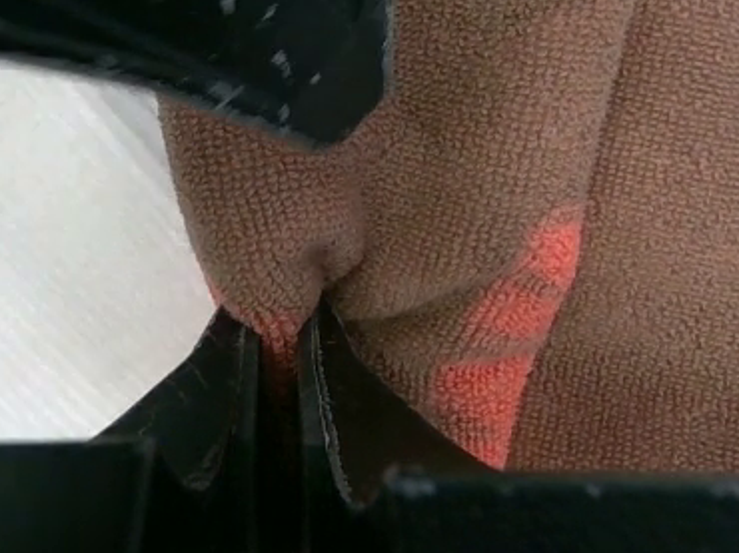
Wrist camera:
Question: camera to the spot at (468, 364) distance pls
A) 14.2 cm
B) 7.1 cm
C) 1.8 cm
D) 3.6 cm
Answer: A

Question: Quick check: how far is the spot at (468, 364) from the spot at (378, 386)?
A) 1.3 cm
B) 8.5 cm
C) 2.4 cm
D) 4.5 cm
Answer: D

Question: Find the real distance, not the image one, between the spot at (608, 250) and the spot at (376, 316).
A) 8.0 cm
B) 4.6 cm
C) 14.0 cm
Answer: B

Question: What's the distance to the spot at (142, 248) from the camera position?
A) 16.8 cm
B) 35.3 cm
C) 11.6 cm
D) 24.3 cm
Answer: A

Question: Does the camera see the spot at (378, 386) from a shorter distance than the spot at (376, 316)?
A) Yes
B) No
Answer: A

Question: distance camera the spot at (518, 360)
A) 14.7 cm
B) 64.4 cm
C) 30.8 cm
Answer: A

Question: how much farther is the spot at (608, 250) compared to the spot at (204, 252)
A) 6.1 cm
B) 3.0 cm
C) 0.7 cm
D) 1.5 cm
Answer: B

